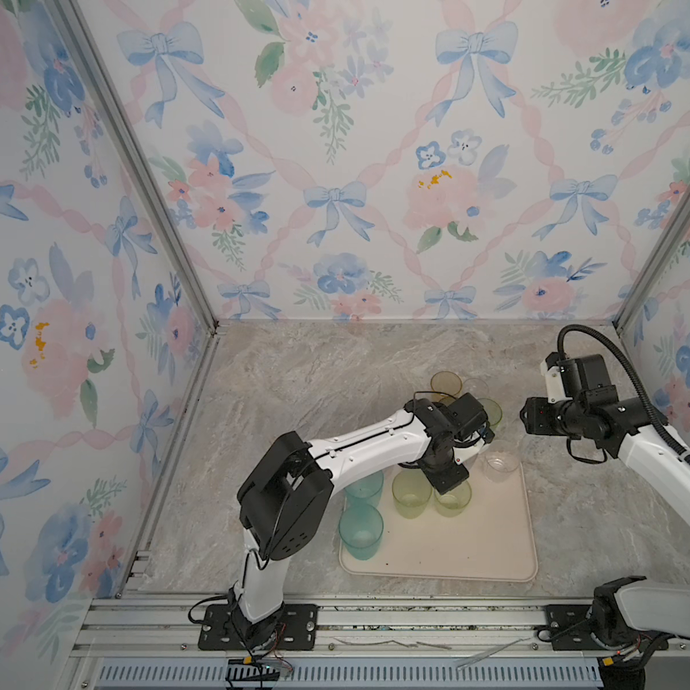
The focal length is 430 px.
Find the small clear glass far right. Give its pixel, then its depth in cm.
(501, 457), 94.7 cm
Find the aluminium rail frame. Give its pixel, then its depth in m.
(361, 646), 0.740 m
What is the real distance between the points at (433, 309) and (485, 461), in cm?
52.6
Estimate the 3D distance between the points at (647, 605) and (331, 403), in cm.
73.5
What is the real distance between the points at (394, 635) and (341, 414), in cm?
47.8
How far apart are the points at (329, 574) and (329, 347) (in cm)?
59.3
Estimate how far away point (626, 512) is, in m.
0.90
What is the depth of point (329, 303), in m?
1.24
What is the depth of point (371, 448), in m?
0.54
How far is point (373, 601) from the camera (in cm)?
80.2
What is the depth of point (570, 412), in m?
0.69
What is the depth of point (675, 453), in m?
0.52
